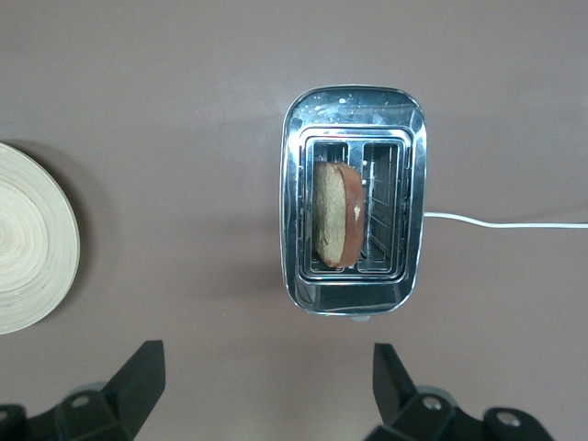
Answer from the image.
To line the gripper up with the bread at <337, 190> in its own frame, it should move 53 mm right and 69 mm up.
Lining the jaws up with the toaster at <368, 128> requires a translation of 86 mm right and 131 mm up.
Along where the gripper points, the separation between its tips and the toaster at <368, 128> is 213 mm.
